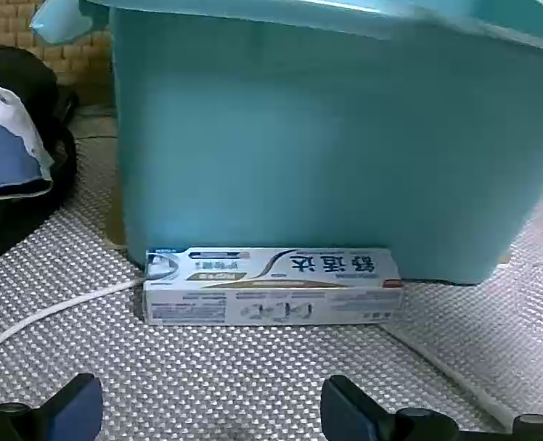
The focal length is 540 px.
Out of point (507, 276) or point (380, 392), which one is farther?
point (507, 276)

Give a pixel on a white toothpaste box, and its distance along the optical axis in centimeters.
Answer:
(274, 284), 24.4 centimeters

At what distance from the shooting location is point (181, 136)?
21.9cm

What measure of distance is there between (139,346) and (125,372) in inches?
0.64

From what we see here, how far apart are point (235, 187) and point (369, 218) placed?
0.068 metres

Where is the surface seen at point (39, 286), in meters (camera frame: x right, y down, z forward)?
(-0.115, 0.032, 0.252)

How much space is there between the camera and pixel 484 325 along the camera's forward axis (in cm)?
28.2

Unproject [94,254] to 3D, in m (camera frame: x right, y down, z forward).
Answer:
(-0.094, 0.017, 0.278)

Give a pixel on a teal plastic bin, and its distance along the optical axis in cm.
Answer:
(335,116), 21.8 cm

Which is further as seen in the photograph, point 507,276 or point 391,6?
point 507,276

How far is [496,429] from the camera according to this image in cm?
22.4

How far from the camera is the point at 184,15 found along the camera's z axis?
7.08 inches

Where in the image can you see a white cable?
(23,323)

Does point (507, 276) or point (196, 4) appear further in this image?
point (507, 276)

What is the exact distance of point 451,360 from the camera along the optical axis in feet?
0.845

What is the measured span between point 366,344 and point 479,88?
13.0cm

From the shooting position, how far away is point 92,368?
0.219 metres

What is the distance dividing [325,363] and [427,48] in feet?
0.472

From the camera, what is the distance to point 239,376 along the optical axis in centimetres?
23.0

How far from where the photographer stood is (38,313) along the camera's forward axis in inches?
9.17
